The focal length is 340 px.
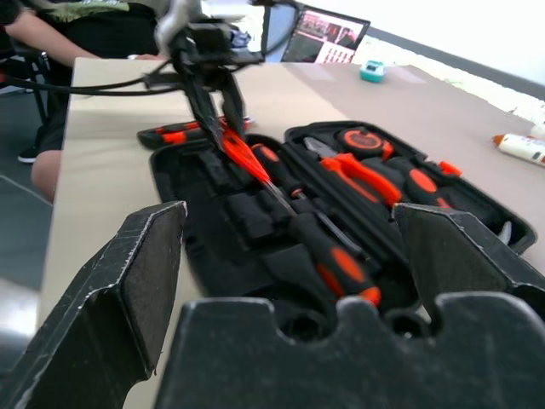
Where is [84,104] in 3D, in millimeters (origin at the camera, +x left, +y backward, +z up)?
(248, -447, 132)

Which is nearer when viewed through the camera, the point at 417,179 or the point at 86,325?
the point at 86,325

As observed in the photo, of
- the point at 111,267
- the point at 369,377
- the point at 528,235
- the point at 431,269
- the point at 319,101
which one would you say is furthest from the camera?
the point at 319,101

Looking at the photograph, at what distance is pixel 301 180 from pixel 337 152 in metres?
0.082

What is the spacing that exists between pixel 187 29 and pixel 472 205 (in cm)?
31.2

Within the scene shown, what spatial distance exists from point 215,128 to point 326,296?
18.6 centimetres

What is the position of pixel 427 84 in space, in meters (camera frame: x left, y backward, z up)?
(-0.363, -0.771, 0.272)

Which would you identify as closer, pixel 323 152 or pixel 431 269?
pixel 431 269

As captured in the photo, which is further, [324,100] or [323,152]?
[324,100]

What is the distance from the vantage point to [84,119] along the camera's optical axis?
1.363ft

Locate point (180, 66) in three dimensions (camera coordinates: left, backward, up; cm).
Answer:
(8.1, -30.4, 12.4)

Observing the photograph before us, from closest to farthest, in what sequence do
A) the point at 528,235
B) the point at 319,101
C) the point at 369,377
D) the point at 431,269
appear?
the point at 369,377, the point at 431,269, the point at 528,235, the point at 319,101

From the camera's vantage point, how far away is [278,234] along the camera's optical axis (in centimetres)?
27.1

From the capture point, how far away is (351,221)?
0.283 m

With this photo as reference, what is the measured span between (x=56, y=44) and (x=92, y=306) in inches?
46.75

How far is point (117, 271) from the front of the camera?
61 millimetres

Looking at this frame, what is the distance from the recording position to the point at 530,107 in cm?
74.6

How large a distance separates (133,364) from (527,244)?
1.131ft

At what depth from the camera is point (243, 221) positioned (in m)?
0.273

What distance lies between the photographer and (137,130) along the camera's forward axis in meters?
0.411

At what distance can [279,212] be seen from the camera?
0.285 m

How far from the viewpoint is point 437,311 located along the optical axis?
0.052m

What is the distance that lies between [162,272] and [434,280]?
0.210 ft
